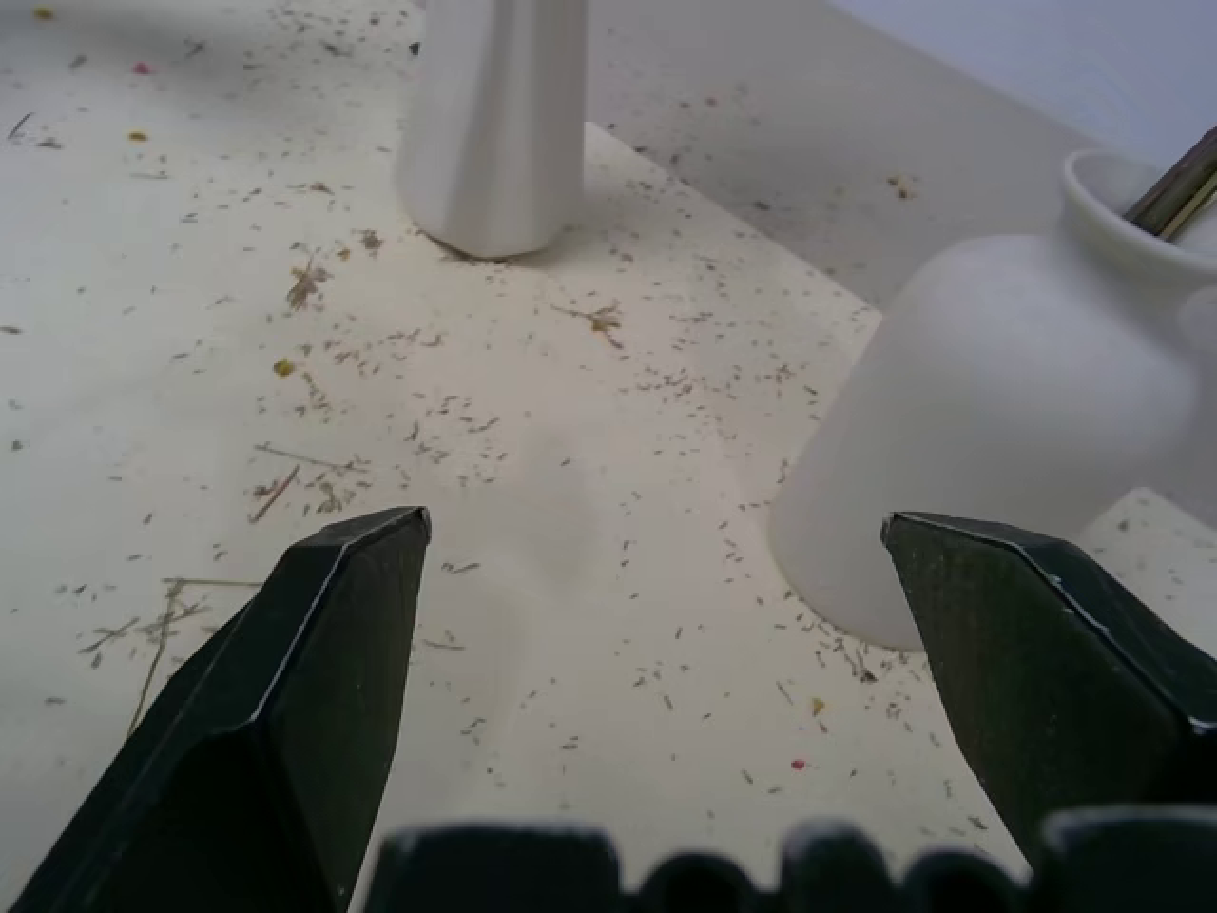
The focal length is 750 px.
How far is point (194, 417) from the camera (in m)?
0.23
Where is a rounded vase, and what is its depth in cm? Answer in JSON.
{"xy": [1027, 407], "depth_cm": 16.7}
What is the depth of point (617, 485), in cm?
25.4
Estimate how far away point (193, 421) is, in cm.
23.0
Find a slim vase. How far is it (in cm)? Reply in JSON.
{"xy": [497, 124], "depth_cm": 27.2}
